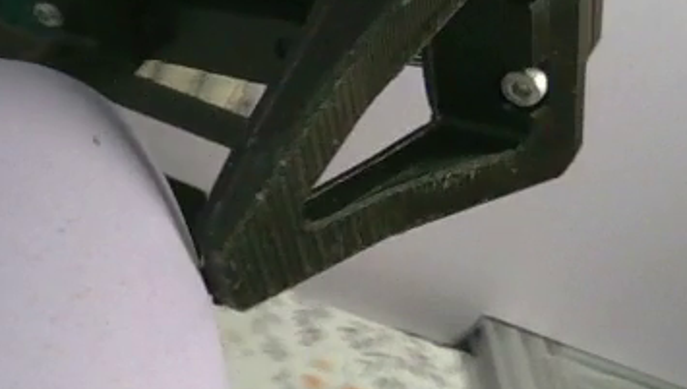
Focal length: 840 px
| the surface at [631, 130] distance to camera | 0.759 m |
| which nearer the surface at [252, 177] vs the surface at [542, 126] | the surface at [252, 177] |
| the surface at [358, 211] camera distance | 0.129 m |
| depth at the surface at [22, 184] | 0.082 m |
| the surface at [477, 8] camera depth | 0.136 m |
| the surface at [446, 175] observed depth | 0.140 m |
